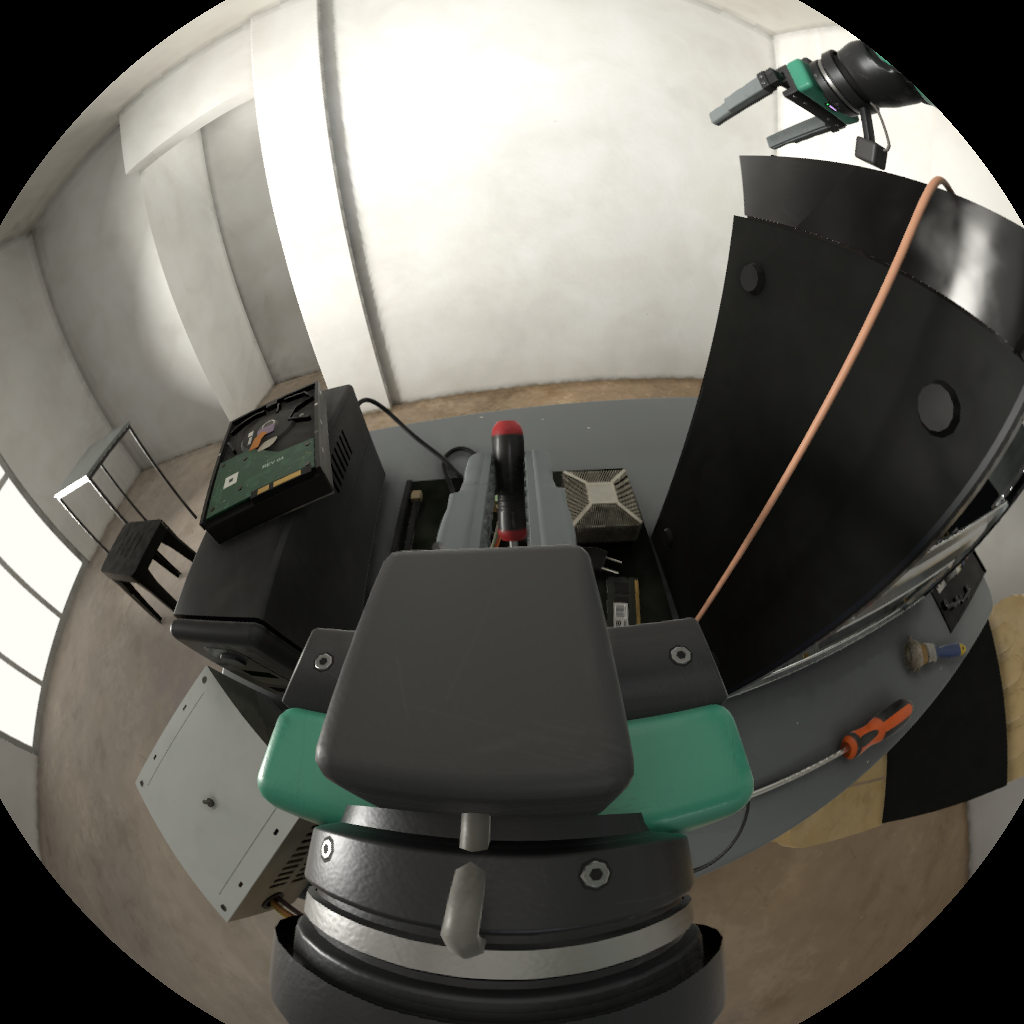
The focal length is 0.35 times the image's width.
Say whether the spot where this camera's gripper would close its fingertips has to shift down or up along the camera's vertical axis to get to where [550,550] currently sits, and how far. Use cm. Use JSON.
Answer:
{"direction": "down", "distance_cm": 2.7}

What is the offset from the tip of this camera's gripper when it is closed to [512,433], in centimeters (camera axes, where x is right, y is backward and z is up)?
(0.1, 1.1, 1.4)

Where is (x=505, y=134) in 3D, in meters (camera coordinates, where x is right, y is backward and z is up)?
(-0.029, -0.925, 1.678)

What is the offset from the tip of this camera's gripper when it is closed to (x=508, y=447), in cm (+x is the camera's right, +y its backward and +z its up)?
(0.0, 1.0, 0.8)

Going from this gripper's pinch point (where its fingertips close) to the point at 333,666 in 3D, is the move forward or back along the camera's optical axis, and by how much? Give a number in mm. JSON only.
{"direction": "back", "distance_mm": 110}

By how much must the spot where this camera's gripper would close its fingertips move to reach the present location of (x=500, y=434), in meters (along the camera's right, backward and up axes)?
(-0.004, 0.010, 0.014)

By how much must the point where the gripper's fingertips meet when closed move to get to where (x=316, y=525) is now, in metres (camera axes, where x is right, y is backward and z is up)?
(-0.148, -0.074, -0.032)

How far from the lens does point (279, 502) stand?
19.9 centimetres

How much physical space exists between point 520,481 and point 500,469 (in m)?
0.011

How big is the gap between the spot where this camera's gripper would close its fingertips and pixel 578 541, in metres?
0.182

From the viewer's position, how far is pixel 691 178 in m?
1.066

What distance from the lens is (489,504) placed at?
0.138m

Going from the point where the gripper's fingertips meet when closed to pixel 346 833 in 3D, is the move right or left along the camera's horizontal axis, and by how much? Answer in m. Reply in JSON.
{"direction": "left", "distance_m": 0.019}

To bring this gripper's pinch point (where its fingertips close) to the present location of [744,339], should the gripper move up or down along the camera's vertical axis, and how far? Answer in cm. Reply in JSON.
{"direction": "up", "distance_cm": 7.8}

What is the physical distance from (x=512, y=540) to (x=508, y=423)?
5.4 centimetres

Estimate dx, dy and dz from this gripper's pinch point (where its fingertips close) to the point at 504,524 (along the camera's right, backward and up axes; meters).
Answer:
(-0.002, 0.004, -0.027)

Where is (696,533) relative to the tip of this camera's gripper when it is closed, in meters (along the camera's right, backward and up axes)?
(0.146, -0.084, -0.038)

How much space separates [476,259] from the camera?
140.9cm

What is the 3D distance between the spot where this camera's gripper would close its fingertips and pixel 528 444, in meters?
0.301
